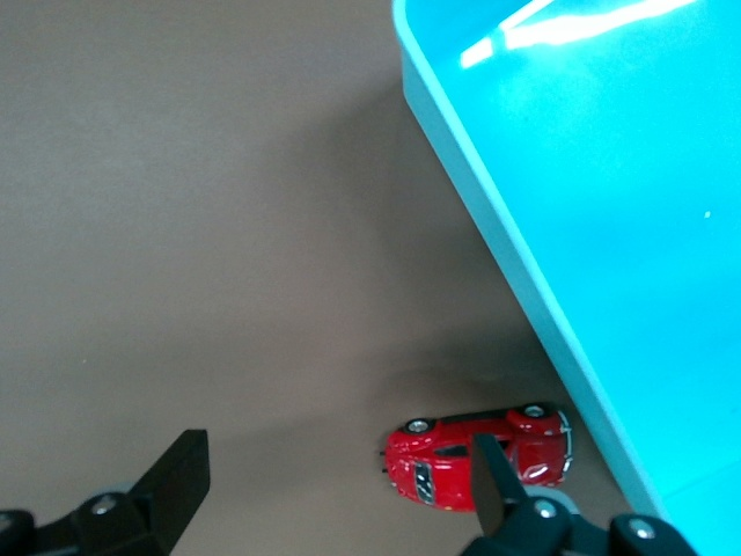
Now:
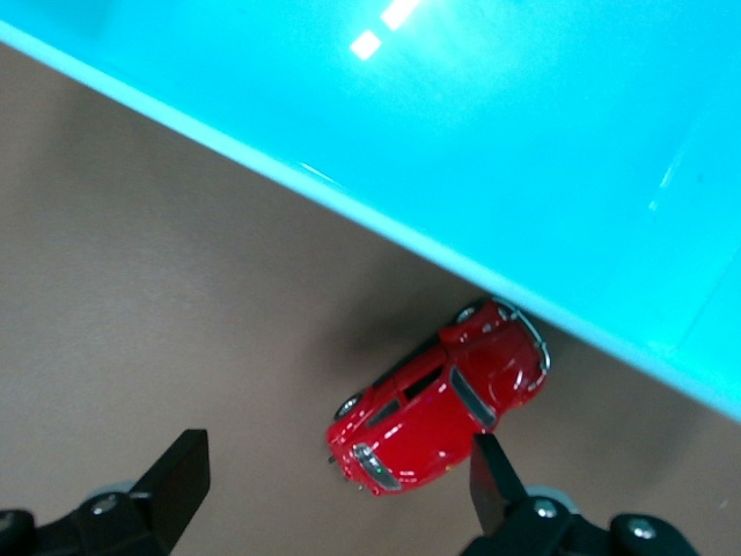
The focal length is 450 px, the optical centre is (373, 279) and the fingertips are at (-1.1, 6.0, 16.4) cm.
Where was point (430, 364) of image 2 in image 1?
[495, 433]
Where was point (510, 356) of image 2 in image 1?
[550, 459]
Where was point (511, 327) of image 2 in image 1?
[562, 439]
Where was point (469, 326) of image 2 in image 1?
[535, 421]
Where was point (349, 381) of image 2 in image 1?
[425, 408]
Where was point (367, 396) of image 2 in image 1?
[438, 428]
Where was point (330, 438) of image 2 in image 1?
[393, 442]
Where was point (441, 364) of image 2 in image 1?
[506, 439]
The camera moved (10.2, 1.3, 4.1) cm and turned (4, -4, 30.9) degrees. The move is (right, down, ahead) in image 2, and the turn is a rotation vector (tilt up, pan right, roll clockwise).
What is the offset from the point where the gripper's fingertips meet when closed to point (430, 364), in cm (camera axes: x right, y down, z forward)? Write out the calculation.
Same point in image 1: (495, 433)
Lens distortion: small
With the camera's turn undone = (495, 433) rotated by (-4, 4, -30.9) degrees = (605, 374)
Disparity in x = 605 - 430 = 175 px
Pixels from centre = 605 - 373 = 232 px
Depth = (focal length * move right - pixels from centre * move ahead) / disparity = (450 * 10.2 - 232 * 4.1) / 175 = (4590 - 951.2) / 175 = 3638.8 / 175 = 20.8 cm
Right of the camera = (x - centre x) * depth / focal length = (430 - 373) * 20.8 / 450 = 2.6 cm
Down from the camera = (y - centre y) * depth / focal length = (364 - 279) * 20.8 / 450 = 3.9 cm
From the fingertips = (right, down, depth) - fingertips = (2.6, 3.9, 20.8) - (-1.1, 6.0, 16.4) = (3.7, -2.1, 4.4) cm
If I closed now, would that point be between the fingertips? no
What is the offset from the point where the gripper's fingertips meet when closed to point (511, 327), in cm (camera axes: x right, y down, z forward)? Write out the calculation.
Same point in image 1: (562, 439)
Lens distortion: small
With the camera's turn undone = (562, 439) rotated by (-4, 4, -30.9) degrees = (671, 344)
Disparity in x = 671 - 511 = 160 px
Pixels from centre = 671 - 373 = 298 px
Depth = (focal length * move right - pixels from centre * move ahead) / disparity = (450 * 10.2 - 298 * 4.1) / 160 = (4590 - 1221.8) / 160 = 3368.2 / 160 = 21.1 cm
Right of the camera = (x - centre x) * depth / focal length = (511 - 373) * 21.1 / 450 = 6.5 cm
Down from the camera = (y - centre y) * depth / focal length = (327 - 279) * 21.1 / 450 = 2.3 cm
From the fingertips = (right, down, depth) - fingertips = (6.5, 2.3, 21.1) - (-1.1, 6.0, 16.4) = (7.6, -3.7, 4.7) cm
If I closed now, would that point be between the fingertips? no
